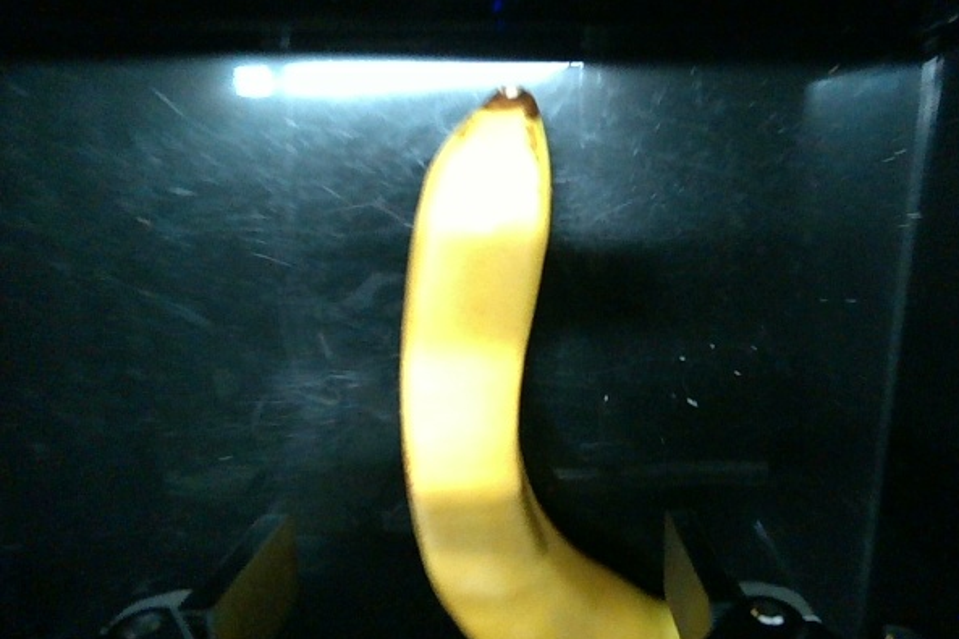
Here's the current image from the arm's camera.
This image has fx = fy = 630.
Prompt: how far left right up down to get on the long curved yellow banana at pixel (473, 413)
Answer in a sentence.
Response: In the wrist camera view, aligning the jaws with the long curved yellow banana at pixel (473, 413) takes a move of 0.3 centimetres left and 2.9 centimetres up.

